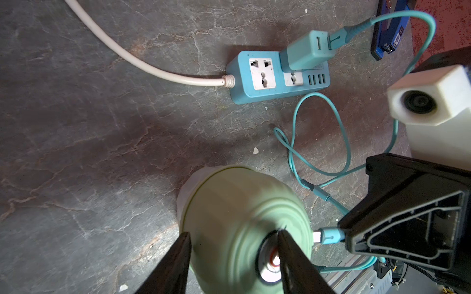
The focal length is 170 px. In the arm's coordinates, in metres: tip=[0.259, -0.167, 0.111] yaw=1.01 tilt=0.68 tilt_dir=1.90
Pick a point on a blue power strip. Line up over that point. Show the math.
Blue power strip: pixel (255, 88)
Spot straight below the gripper: (234, 239)
Error right in the image ≈ 0.064 m
Error up in the image ≈ 0.116 m
Image right, in the arm's axes = (cos(yaw), sin(yaw)) = (cos(1.01), sin(1.01)) = (0.532, 0.847)
Image up, in the arm's axes = (-sin(yaw), cos(yaw)) = (-0.847, 0.532)
Move = error right × image right + error up × image up = 0.064 × (0.532, 0.847) + 0.116 × (-0.847, 0.532) = (-0.064, 0.116) m
New position = tip + move = (0.259, -0.167) + (-0.064, 0.116) = (0.195, -0.051) m
Length of the move = √((-0.064)² + 0.116²) = 0.132 m
Lined up before moving (within 0.02 m)? 0.132 ≥ 0.02, so no
